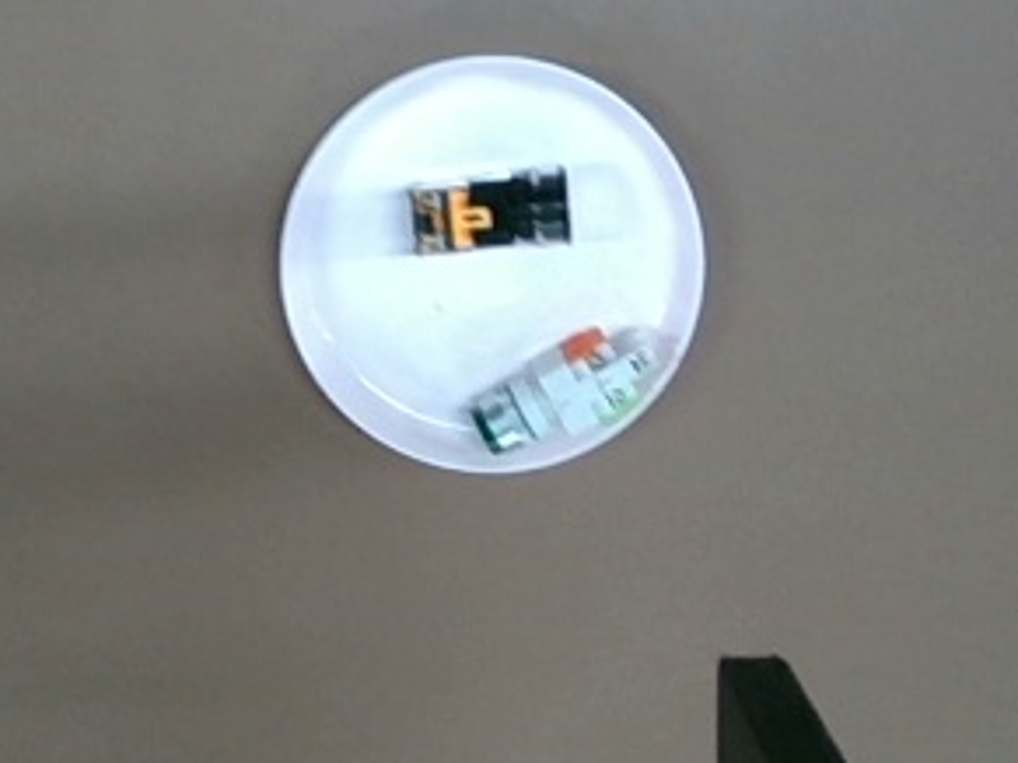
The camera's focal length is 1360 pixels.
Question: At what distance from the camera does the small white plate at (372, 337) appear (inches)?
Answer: approx. 24.0 inches

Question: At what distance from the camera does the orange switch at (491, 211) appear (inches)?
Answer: approx. 22.5 inches

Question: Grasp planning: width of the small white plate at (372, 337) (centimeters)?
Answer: approx. 18.6 centimeters

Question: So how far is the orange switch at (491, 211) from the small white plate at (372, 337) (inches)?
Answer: approx. 3.4 inches

